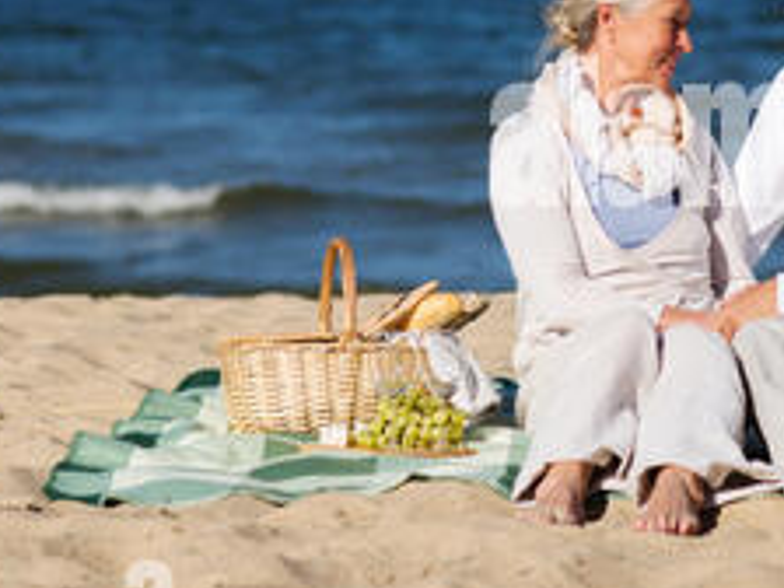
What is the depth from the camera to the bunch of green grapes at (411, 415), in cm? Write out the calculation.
Edge pixels: (354, 431), (466, 436)
Physical size across the view ≈ 31.0 cm
Size in the image = √((466 − 354)² + (436 − 431)²) = 112 px
Focal length ≈ 1960 px
Depth = focal length × physical size ÷ size in the image = 1960 × 31.0 ÷ 112 = 542.5 cm
